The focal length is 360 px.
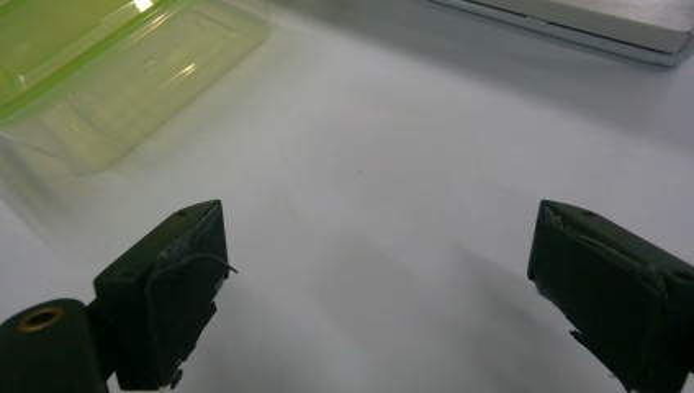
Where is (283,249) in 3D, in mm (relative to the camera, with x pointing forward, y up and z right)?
(135, -20, -24)

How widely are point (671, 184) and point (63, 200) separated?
0.25 meters

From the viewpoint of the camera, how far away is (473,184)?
13.7cm

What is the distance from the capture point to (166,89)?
0.618ft

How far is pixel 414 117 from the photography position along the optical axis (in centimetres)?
15.6

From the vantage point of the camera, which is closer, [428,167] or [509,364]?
[509,364]

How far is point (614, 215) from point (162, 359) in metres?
0.14

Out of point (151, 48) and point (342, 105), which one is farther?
point (151, 48)

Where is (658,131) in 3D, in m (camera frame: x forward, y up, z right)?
(0.137, 0.025, 0.121)

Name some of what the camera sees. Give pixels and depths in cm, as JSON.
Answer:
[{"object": "tub", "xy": [105, 74], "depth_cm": 20.3}]

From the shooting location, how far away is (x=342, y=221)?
13.7 cm

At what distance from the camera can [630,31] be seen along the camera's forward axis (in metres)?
0.15

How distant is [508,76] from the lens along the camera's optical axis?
0.16m

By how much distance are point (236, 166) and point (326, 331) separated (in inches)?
3.20

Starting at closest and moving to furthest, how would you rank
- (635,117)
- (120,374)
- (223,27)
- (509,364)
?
(120,374), (509,364), (635,117), (223,27)

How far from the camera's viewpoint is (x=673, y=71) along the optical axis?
14.8 centimetres

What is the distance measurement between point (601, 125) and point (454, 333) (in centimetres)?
10.3

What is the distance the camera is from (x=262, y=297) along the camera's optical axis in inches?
5.01
